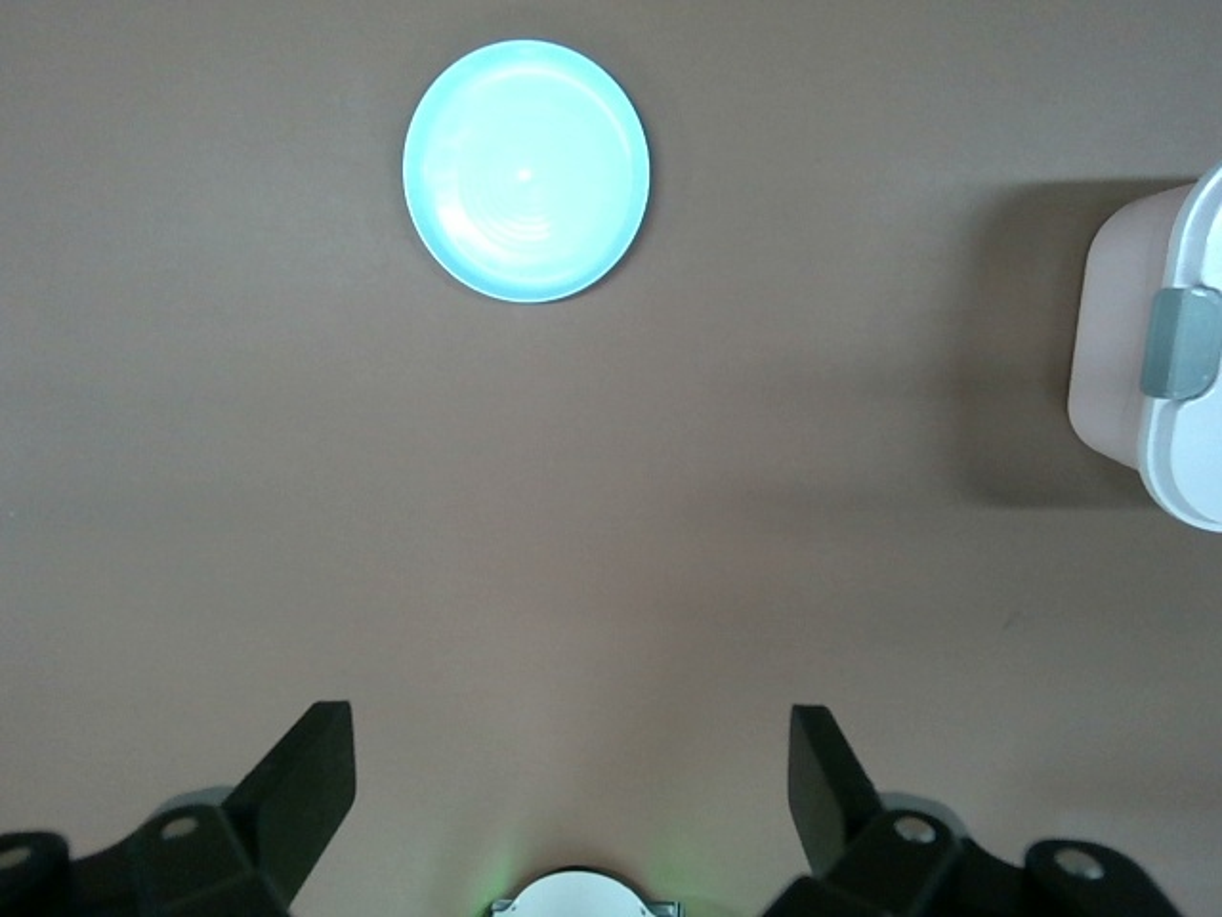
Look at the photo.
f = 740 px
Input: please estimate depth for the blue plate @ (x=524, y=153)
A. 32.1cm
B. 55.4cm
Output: B
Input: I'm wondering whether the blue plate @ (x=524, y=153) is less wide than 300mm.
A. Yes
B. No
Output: A
